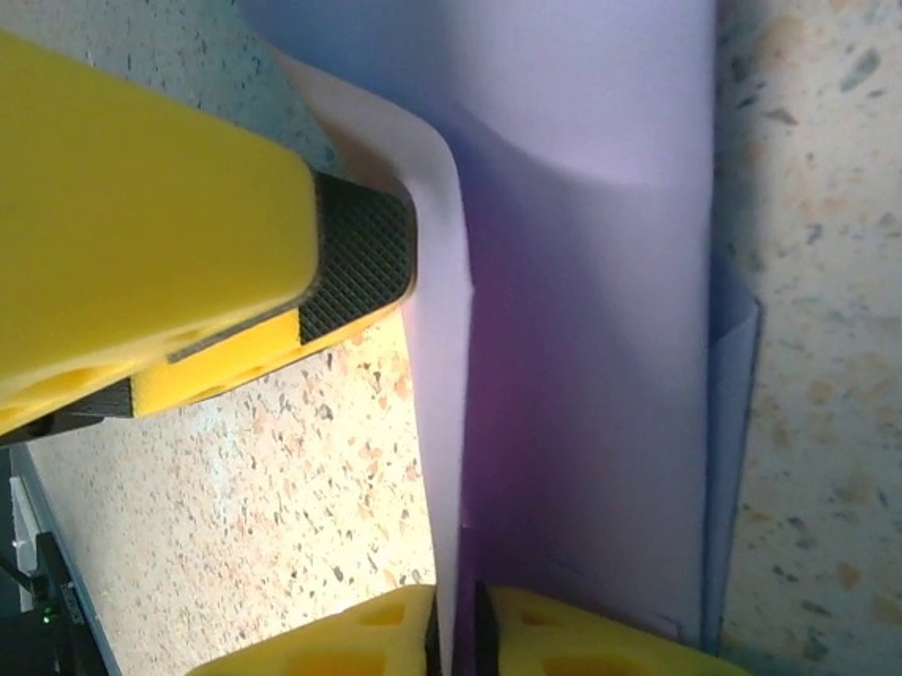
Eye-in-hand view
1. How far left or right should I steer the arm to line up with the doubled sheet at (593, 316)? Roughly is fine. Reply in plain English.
Should be 16 mm to the right.
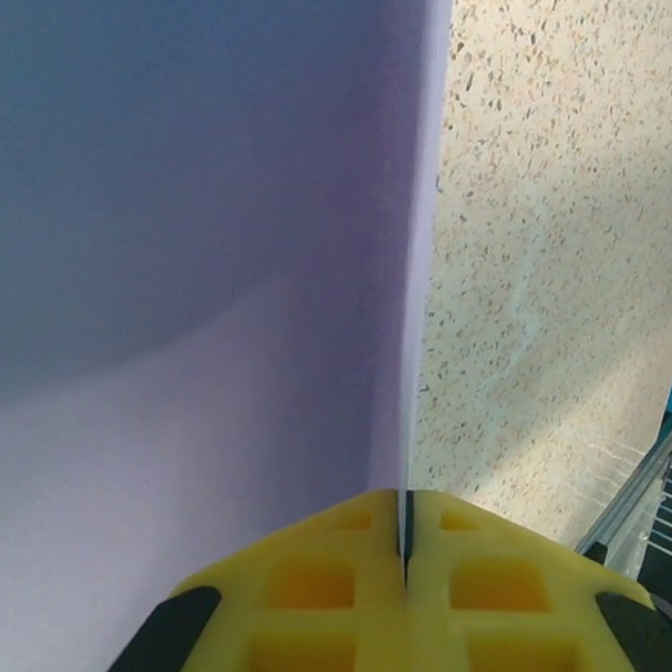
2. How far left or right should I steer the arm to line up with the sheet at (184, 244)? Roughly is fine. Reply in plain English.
Should be 41 mm to the left.
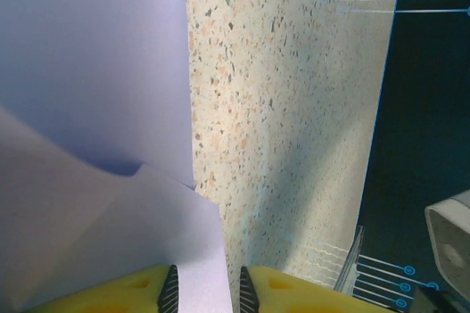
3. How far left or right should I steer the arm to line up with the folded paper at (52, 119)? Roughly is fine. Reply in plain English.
Should be 29 mm to the left.
